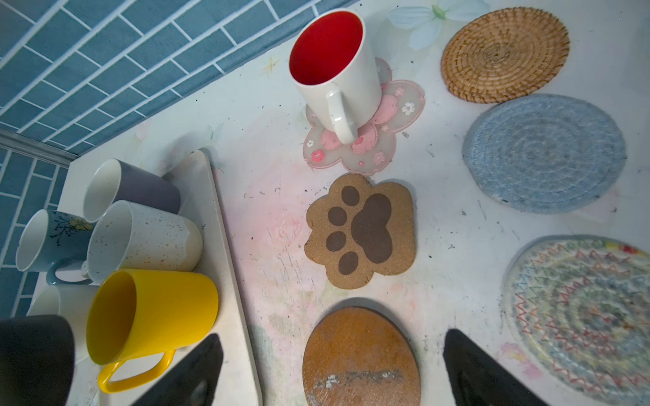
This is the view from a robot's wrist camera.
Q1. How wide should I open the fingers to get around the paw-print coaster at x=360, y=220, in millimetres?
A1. About 112 millimetres across.

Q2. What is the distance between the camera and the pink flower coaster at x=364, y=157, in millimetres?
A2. The camera is 272 millimetres from the pink flower coaster at x=364, y=157.

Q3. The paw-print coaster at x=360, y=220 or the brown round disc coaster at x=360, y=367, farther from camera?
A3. I'd go with the paw-print coaster.

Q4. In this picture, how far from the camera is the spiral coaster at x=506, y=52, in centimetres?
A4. It's 23.5 centimetres away.

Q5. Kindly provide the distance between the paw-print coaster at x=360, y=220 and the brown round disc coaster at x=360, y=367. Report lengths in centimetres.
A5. It comes to 13.0 centimetres.

